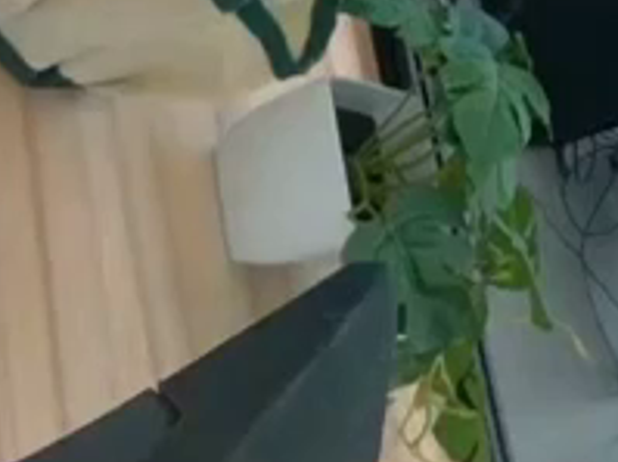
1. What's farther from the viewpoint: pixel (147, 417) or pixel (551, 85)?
Pixel (551, 85)
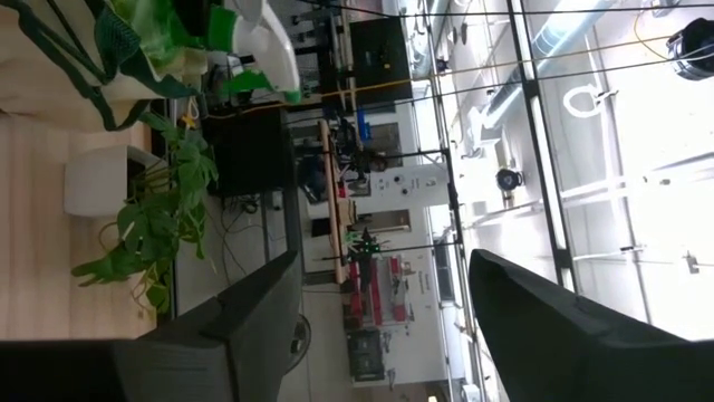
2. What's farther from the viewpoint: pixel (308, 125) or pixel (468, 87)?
Pixel (468, 87)
